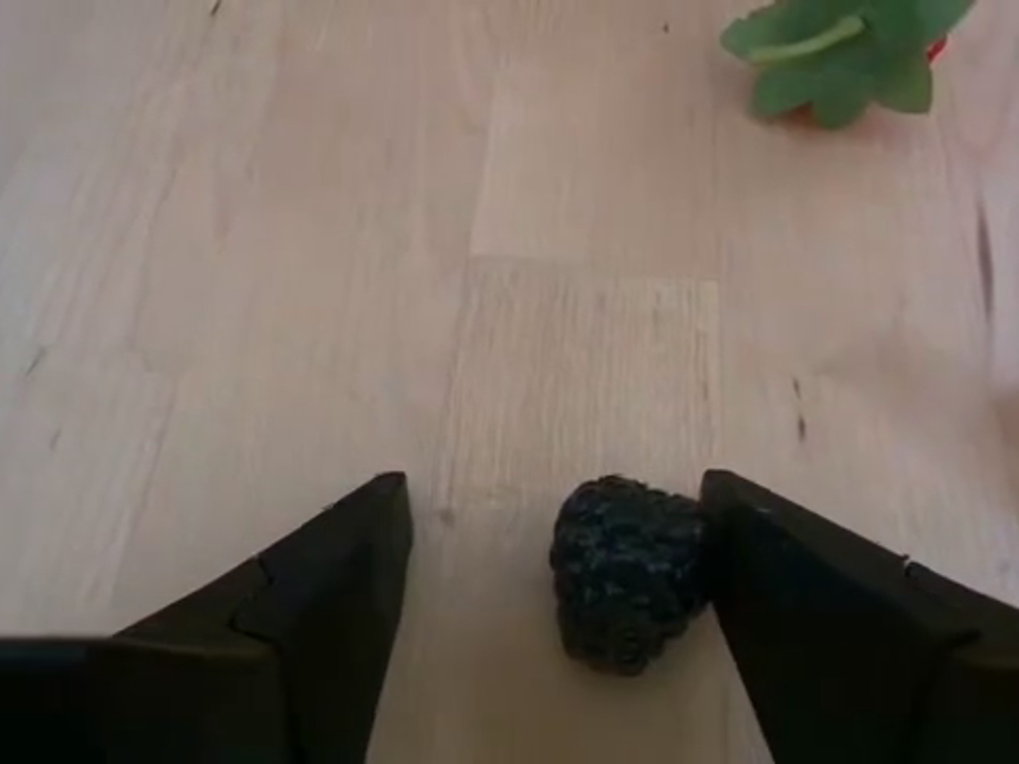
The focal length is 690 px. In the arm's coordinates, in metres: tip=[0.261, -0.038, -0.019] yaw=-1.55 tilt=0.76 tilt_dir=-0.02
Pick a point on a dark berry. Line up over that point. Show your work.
Dark berry: pixel (625, 574)
Spot straight below the gripper: (539, 508)
Error right in the image ~ 0.007 m
Error up in the image ~ -0.014 m
Image right, in the arm's axes = (cos(yaw), sin(yaw)) = (cos(-1.55), sin(-1.55)) = (0.021, -1.000)
Image up, in the arm's axes = (-sin(yaw), cos(yaw)) = (1.000, 0.021)
Move = error right * image right + error up * image up = 0.007 * (0.021, -1.000) + (-0.014) * (1.000, 0.021) = (-0.014, -0.007) m
Target = tip + move = (0.261, -0.038) + (-0.014, -0.007) = (0.247, -0.045) m
Distance to move = sqrt((-0.014)**2 + (-0.007)**2) = 0.016 m
Lined up before moving (within 0.02 m)? 0.016 < 0.02, so yes
